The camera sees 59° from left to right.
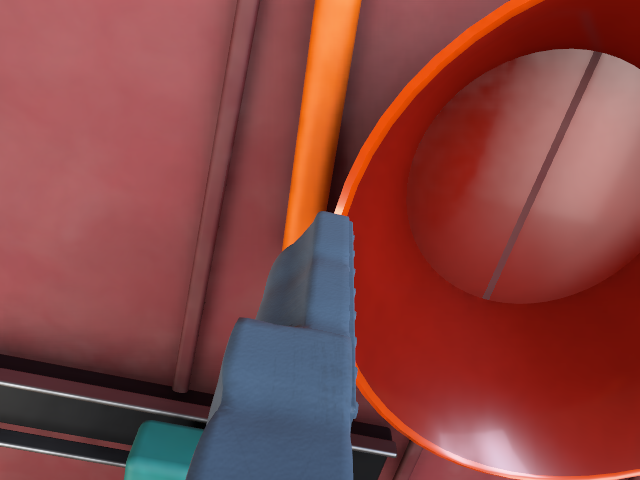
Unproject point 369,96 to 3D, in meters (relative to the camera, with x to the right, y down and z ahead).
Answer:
(0.024, -0.070, 0.276)

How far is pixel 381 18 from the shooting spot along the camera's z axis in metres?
0.260

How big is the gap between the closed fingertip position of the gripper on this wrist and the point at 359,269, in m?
0.091

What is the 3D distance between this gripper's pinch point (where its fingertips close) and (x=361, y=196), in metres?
0.068

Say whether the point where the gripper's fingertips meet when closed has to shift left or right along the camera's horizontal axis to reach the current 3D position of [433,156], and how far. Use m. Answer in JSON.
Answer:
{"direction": "right", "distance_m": 0.051}

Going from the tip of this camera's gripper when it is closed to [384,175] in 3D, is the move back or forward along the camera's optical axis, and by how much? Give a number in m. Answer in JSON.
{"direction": "forward", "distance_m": 0.095}

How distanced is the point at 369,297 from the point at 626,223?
0.151 m

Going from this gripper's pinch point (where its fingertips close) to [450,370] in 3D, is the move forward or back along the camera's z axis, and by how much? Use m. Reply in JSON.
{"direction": "forward", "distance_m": 0.134}

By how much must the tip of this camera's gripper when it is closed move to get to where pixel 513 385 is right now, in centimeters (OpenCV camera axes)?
(9.5, 6.7, 14.1)

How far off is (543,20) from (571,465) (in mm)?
198

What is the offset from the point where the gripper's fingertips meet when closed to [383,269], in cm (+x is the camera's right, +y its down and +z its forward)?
(2.5, 0.6, 11.9)

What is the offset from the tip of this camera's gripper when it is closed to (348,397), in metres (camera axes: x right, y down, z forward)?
(-0.001, 0.015, -0.068)

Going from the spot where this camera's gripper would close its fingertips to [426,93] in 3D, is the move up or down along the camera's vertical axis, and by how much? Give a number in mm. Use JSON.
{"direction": "up", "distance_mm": 62}

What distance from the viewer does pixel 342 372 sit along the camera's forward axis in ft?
0.283

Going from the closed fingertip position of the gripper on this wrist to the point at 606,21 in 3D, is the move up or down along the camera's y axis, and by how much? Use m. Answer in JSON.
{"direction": "up", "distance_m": 0.096}

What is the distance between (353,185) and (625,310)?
19.4cm

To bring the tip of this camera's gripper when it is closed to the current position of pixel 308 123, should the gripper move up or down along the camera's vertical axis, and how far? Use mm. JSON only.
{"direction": "up", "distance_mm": 63}

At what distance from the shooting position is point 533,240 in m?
0.303

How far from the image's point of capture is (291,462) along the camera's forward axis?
69 millimetres

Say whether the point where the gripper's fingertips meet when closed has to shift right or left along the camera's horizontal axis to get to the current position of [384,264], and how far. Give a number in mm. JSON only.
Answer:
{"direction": "right", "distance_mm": 26}
